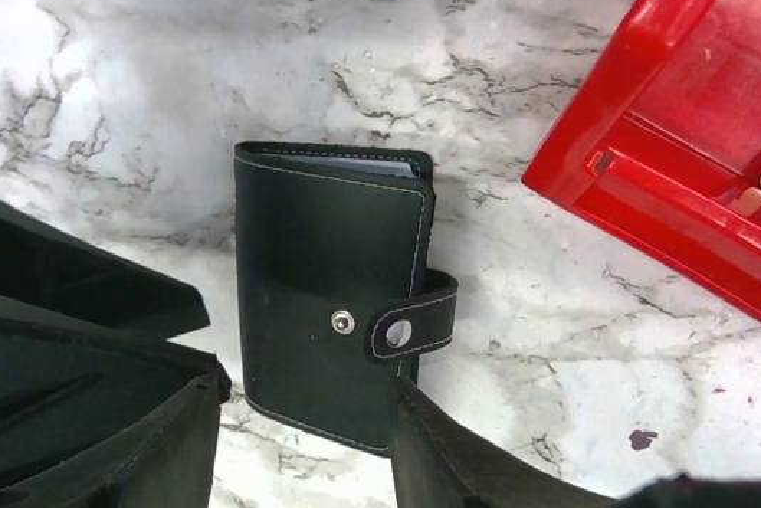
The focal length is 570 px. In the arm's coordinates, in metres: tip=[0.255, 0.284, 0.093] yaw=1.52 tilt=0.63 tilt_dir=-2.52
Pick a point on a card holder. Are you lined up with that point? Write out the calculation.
Card holder: at (343, 301)
Spot straight below the gripper: (369, 321)
Error right in the image ~ -0.010 m
Error up in the image ~ 0.005 m
Image right, in the arm's axes = (cos(yaw), sin(yaw)) = (cos(1.52), sin(1.52)) = (0.051, 0.999)
Image up, in the arm's axes = (-sin(yaw), cos(yaw)) = (-0.999, 0.051)
Move = error right * image right + error up * image up = -0.010 * (0.051, 0.999) + 0.005 * (-0.999, 0.051) = (-0.006, -0.010) m
Goal = tip + move = (0.255, 0.284) + (-0.006, -0.010) = (0.249, 0.274) m
Distance to move = sqrt((-0.006)**2 + (-0.010)**2) = 0.012 m
Lined up (within 0.02 m)? 0.012 < 0.02, so yes
